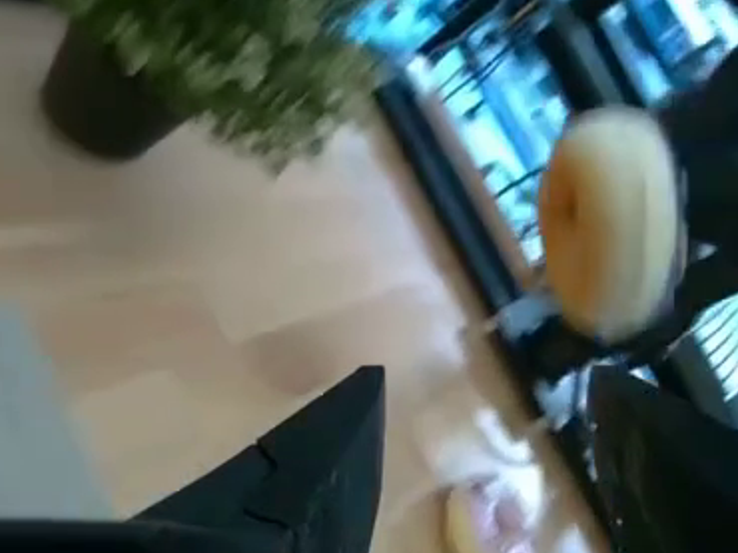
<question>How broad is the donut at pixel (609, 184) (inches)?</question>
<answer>1.2 inches or so.</answer>
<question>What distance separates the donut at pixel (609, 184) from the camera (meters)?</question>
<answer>It's roughly 0.131 meters from the lens.</answer>
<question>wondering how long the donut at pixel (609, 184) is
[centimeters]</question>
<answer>Around 5.0 centimeters, longest side.</answer>
